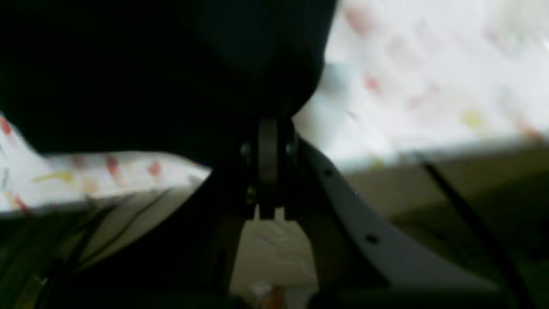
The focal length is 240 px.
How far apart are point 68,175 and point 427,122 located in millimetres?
225

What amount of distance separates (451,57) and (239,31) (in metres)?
0.107

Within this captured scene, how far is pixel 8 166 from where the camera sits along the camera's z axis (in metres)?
0.148

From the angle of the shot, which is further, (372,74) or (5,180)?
(5,180)

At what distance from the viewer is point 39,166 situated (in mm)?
148

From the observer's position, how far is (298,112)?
134 millimetres

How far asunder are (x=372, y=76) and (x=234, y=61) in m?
0.072

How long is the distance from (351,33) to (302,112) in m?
0.046

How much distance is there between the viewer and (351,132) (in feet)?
0.460

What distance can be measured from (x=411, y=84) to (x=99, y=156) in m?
0.186

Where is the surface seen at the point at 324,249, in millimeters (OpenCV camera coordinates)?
(15, 29, 73)

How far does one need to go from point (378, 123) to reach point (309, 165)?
2.91 inches

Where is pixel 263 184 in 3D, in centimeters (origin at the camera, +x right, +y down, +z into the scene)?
(-0.4, 1.2, 9.1)

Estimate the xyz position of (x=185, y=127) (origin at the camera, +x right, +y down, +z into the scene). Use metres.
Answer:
(-0.049, -0.015, 0.129)

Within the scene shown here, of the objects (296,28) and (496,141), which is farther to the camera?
(496,141)

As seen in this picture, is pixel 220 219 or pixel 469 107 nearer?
pixel 220 219

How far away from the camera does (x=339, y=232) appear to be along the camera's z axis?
0.198 ft

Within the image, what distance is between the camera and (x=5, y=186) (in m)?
0.153

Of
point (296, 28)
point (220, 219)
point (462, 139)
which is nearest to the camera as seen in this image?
point (220, 219)

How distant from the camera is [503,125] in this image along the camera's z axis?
0.451ft

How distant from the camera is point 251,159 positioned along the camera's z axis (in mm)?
94

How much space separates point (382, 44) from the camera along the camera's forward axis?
0.114 meters

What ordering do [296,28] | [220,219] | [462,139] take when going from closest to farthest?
[220,219]
[296,28]
[462,139]
